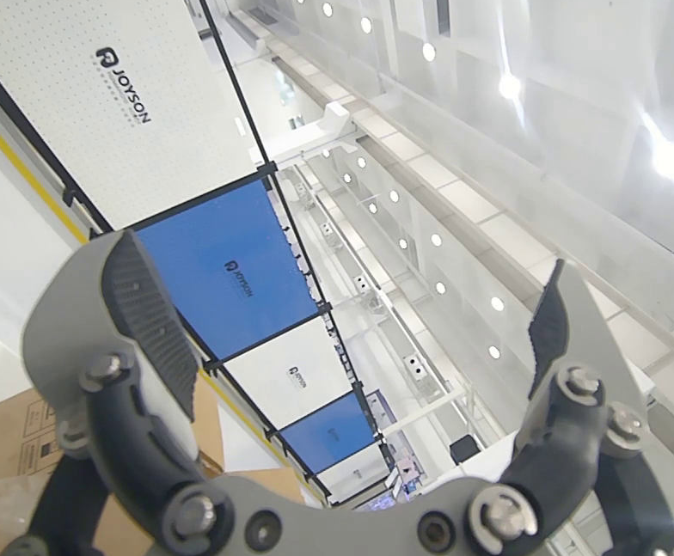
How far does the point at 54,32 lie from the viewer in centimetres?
174.8

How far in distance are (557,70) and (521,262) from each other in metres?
2.57

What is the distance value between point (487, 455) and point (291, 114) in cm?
681.3

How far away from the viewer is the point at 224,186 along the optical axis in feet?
8.41

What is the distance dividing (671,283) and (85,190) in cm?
602.1

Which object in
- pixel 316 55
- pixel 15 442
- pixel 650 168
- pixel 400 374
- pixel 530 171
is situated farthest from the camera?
pixel 316 55

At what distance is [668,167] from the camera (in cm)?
418.8

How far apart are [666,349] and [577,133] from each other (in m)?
2.88

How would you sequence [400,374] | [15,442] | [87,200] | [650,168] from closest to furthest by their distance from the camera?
[15,442]
[87,200]
[650,168]
[400,374]

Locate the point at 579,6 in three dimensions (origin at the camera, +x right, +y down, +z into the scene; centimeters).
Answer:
(265.4, -297.7, 407.0)

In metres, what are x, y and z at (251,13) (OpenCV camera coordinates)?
(-2.018, -6.191, 9.052)

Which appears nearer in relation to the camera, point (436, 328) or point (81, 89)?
point (81, 89)

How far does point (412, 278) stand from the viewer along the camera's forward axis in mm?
7751

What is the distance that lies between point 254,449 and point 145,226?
2.29 metres

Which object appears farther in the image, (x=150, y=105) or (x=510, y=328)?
(x=510, y=328)

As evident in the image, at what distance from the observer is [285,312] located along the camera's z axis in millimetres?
3463

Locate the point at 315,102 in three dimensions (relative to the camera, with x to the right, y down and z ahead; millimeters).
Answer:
(-441, -3568, 8083)

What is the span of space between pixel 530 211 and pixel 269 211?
4754 millimetres

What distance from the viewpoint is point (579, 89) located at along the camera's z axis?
4556mm

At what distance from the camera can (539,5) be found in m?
4.42

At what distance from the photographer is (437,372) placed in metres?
6.99

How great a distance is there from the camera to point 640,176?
4536mm

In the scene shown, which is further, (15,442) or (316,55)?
(316,55)
